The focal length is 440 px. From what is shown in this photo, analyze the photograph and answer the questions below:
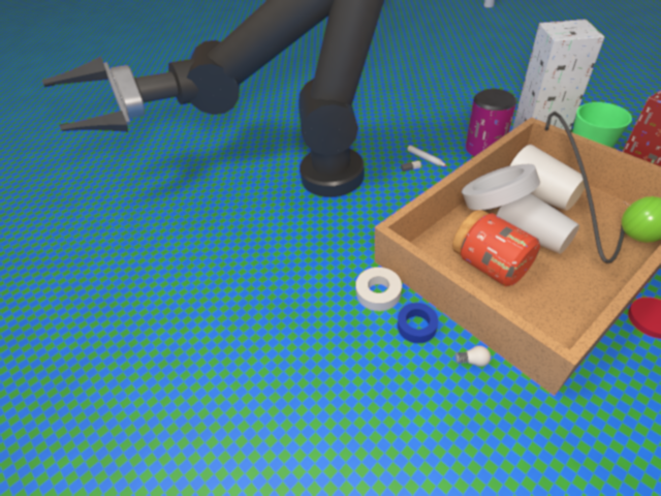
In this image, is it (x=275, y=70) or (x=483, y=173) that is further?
(x=275, y=70)

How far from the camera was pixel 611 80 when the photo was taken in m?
1.01

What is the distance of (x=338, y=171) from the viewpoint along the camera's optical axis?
787mm

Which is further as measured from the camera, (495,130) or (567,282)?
(495,130)

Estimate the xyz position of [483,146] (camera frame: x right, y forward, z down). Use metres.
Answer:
(0.286, 0.821, -0.190)

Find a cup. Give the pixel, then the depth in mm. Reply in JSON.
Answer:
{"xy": [540, 222], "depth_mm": 638}

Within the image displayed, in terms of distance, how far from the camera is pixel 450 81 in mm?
1064

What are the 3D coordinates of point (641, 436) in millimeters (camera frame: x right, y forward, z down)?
(344, 485, 208)

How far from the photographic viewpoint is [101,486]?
49.3 cm

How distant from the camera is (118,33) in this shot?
145.4 centimetres

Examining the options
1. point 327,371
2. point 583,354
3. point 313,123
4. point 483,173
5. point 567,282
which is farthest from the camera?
point 483,173

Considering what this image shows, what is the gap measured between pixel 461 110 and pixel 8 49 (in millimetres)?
1456

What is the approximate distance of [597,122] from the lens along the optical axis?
2.641 ft

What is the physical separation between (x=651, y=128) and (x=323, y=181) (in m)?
0.52

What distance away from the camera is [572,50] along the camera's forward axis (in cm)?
71.0

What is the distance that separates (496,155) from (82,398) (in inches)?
28.47

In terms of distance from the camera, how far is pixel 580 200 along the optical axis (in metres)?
0.74

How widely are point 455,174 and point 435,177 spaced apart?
117 mm
